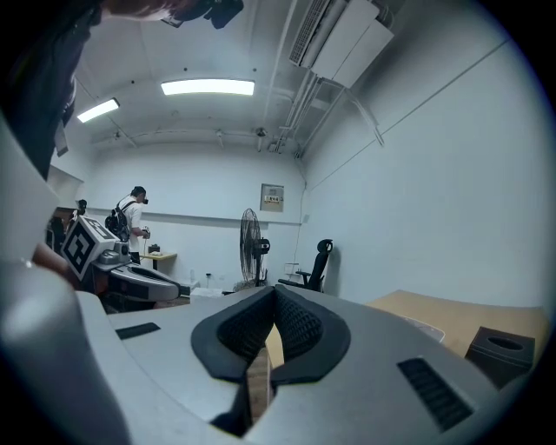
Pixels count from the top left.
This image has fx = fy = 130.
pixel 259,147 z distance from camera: 2.4 m.
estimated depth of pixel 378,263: 1.0 m.
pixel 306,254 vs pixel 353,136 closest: Pixel 353,136.
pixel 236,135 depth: 2.1 m.
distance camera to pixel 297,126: 2.0 m.
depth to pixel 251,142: 2.5 m.
